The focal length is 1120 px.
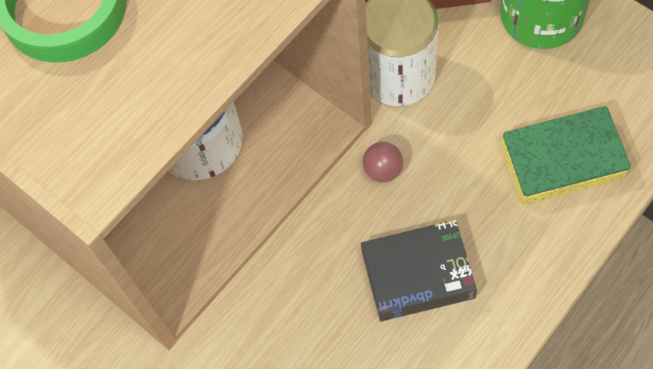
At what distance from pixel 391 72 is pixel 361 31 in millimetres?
120

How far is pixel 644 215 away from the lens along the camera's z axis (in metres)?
2.051

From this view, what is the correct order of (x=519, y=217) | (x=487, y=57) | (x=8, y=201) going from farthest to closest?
(x=487, y=57) > (x=519, y=217) > (x=8, y=201)

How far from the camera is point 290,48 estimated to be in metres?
1.083

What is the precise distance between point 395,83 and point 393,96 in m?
0.028

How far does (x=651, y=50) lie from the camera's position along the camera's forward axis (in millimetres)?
1136

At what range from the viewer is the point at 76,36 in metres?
0.815

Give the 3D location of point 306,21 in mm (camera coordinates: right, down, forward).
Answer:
(-15, -123, 845)

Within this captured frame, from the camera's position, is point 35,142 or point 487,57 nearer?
point 35,142

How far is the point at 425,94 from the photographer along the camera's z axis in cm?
112.2

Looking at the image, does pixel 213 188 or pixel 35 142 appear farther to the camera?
pixel 213 188

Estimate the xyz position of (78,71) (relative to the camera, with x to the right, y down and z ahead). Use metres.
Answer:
(-0.183, -0.084, 0.831)

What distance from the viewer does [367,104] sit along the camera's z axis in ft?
3.524

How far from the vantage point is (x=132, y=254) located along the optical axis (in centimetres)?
107.3

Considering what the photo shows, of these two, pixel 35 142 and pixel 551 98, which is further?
pixel 551 98

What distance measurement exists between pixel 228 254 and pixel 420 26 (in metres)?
0.281

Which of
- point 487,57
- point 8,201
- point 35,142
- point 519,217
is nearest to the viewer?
point 35,142

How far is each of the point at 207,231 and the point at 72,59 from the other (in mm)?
290

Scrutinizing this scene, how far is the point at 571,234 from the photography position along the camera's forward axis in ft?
3.495

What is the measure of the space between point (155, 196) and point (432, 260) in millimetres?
277

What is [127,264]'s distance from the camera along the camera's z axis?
107.0 cm

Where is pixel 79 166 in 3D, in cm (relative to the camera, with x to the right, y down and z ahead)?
(-17.6, -1.3, 80.1)

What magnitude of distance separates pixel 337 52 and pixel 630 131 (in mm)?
311
